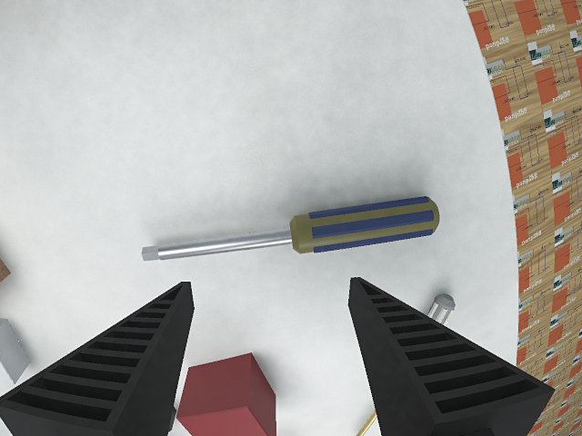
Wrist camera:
### What is the direct line distance between the spot at pixel (69, 60) and the screwdriver @ (320, 231)? (Unit: inches) Use a full sentence.
The actual distance between the spot at pixel (69, 60) and the screwdriver @ (320, 231) is close to 6.2 in.

### Need depth of the spot at pixel (69, 60) from the camera. (Unit: inches) Use a full sentence.
The spot at pixel (69, 60) appears at a camera distance of 5.7 in.

### i need the depth for the block @ (227, 400)
(Unit: inches) Use a full sentence.
The distance between the lens and the block @ (227, 400) is 7.2 in.

### How much farther than the screwdriver @ (320, 231) is the spot at pixel (346, 272) from the camera? (Unit: inches) Use a full sentence.
With the screwdriver @ (320, 231) set to zero depth, the spot at pixel (346, 272) sits at 1.3 in.

### The spot at pixel (26, 340) is further than the spot at pixel (134, 106) by how much? (Unit: inches) Use a full sentence.
Seen from the camera, the spot at pixel (26, 340) lies further off than the spot at pixel (134, 106) by about 2.0 in.

### So how far away from us is the spot at pixel (102, 98) in this picture? (Unit: inches) Use a full sentence.
The distance from the camera to the spot at pixel (102, 98) is 6.1 in.

